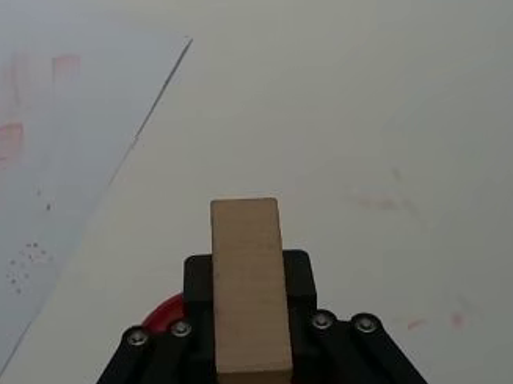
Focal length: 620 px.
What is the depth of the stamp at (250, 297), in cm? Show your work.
Actual span ≈ 1.7 cm
Edge pixels: (214, 299), (286, 296)
Span in the image = √((286 − 214)² + (299 − 296)²) = 72 px
Distance from the camera = focal length × actual span ÷ span in the image = 620 × 1.7 ÷ 72 = 14.6 cm
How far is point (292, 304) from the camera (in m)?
0.147
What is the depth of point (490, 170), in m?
0.271
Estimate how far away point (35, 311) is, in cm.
21.2
